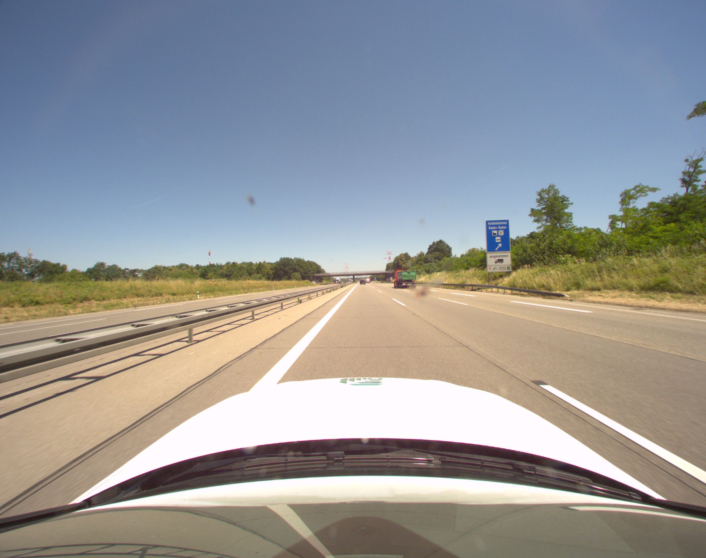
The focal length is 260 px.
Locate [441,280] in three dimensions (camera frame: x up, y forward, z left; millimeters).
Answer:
(-671, 54700, -17296)

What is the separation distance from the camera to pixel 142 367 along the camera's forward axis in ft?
15.7

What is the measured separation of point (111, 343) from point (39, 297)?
26716 mm

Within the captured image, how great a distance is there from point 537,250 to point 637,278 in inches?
641

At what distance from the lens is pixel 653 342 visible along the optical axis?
611cm

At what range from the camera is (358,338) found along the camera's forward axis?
6888 mm

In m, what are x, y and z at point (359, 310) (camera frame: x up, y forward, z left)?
(-1.64, 13.23, -0.08)

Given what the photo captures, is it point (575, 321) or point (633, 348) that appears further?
point (575, 321)

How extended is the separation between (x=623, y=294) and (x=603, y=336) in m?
12.7

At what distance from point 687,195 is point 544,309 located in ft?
119

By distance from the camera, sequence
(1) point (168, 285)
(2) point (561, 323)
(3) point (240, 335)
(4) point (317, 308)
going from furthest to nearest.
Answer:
(1) point (168, 285) → (4) point (317, 308) → (2) point (561, 323) → (3) point (240, 335)

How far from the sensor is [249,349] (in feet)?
19.7

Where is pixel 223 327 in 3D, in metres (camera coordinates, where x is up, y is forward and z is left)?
(-1.71, 9.24, 4.69)

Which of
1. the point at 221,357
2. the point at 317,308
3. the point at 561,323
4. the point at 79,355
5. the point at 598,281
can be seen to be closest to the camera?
the point at 79,355

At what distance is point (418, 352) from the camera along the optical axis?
5.50 m

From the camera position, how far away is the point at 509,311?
1221 centimetres

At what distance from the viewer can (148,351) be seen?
5.95 metres

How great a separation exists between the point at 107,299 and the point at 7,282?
623 centimetres

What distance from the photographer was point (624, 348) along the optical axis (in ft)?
18.4

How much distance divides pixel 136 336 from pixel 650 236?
35.3 meters

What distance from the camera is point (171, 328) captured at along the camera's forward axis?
5.65 metres

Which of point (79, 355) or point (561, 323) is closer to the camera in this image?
point (79, 355)

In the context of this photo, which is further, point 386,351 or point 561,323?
point 561,323
